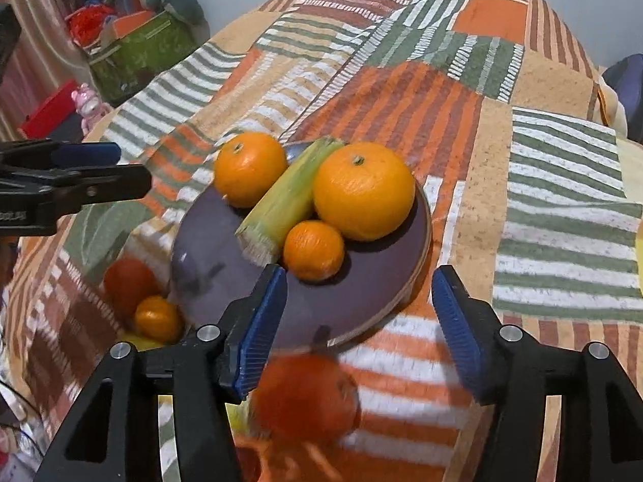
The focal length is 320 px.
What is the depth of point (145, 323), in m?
0.158
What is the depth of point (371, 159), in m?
0.193
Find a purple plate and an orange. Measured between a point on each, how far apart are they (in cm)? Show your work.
Purple plate: at (379, 273), depth ≈ 19.0 cm
Orange: at (364, 186), depth ≈ 18.4 cm
Difference in the image plane ≈ 5.4 cm
Depth difference = 19.0 − 18.4 = 0.6 cm
Distance = √(difference in the image plane² + depth difference²) = √(5.4² + 0.6²) = 5.4 cm
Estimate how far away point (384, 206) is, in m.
0.184
